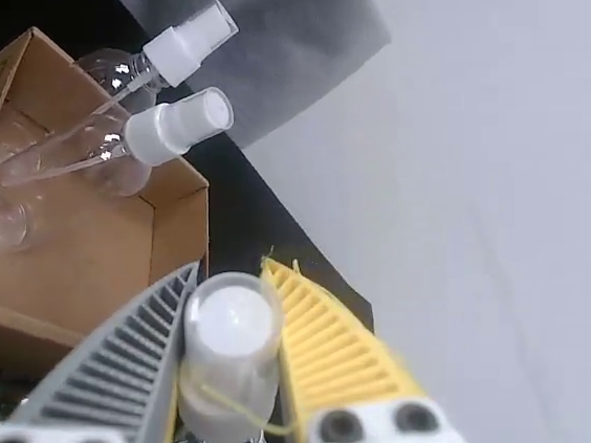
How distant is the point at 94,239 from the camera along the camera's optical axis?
1.036ft

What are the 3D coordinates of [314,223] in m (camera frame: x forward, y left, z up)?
(0.776, -0.031, -0.003)

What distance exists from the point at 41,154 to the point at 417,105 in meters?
0.590

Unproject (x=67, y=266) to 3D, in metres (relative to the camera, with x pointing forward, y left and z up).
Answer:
(0.287, 0.140, -0.028)

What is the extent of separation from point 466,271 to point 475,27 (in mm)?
359

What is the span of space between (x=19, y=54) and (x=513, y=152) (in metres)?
0.627

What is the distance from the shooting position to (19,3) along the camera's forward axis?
0.327 metres

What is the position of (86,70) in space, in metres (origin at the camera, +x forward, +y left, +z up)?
(0.237, 0.107, 0.077)

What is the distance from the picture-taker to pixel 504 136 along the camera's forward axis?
68.4 cm

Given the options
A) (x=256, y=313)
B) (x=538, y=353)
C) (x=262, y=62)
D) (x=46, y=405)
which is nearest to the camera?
(x=46, y=405)

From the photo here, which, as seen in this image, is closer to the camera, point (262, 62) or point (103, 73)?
point (103, 73)

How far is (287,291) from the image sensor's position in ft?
0.385

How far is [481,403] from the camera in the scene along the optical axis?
2.205 feet

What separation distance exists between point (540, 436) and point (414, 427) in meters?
0.672

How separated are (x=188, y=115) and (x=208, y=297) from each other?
3.93 inches

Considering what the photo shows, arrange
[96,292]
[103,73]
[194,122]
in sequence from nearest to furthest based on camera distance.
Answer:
[194,122] < [103,73] < [96,292]

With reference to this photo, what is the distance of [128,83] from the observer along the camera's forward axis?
0.229m

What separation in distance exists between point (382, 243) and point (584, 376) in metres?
0.300

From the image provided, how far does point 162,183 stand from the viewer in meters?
0.365

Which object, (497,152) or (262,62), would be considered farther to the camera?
(497,152)

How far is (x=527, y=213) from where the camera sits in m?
0.665

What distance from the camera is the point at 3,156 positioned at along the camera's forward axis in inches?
10.11
